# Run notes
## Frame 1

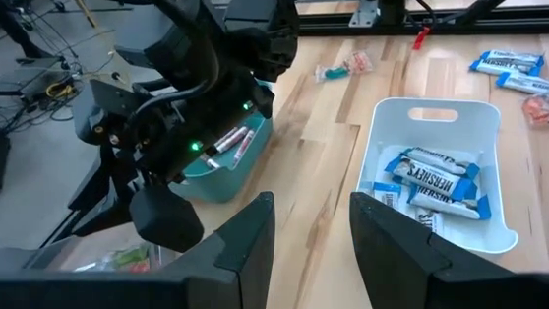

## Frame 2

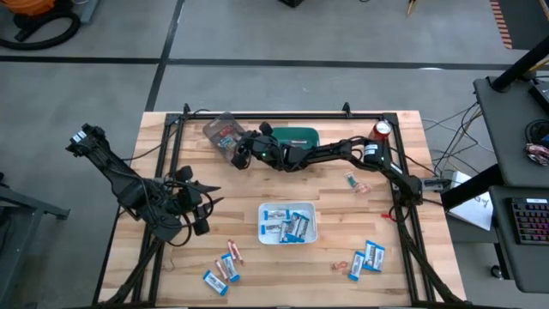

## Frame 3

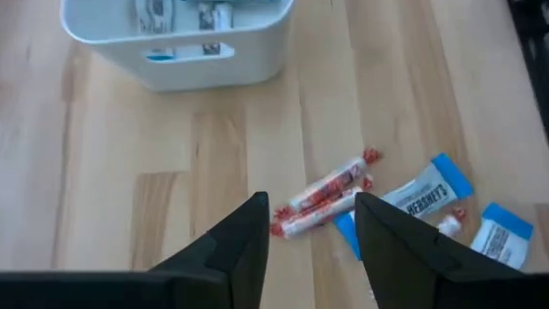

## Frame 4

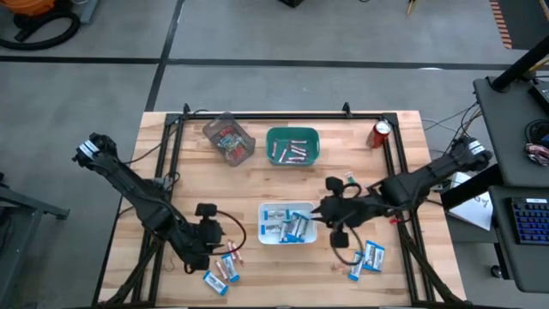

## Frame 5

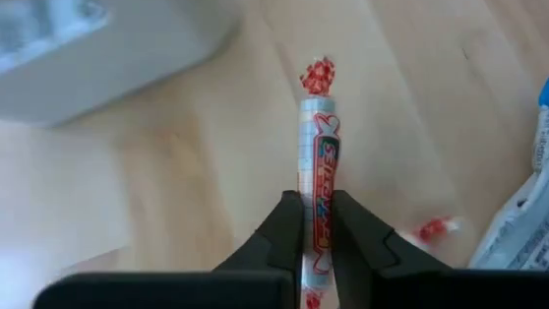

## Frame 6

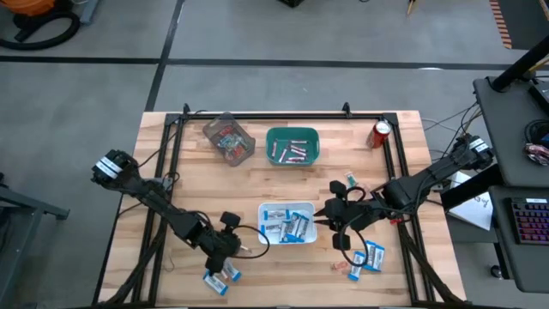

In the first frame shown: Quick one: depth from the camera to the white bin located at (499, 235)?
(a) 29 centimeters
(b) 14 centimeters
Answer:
a
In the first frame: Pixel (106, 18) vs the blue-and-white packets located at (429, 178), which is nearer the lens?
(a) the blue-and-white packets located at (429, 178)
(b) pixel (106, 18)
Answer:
a
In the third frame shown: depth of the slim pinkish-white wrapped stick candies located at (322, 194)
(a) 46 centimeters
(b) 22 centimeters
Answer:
b
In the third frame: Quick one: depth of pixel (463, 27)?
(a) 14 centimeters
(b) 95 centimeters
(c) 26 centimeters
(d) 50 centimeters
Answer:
c
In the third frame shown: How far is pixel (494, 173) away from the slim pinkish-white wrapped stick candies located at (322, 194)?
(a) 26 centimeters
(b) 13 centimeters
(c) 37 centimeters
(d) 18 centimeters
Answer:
b
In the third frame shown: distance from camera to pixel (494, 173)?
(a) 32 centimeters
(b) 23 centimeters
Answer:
b
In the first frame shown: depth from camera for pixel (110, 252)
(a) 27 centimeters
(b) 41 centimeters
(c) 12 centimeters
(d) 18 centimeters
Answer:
b
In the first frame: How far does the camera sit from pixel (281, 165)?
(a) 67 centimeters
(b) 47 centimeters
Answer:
b
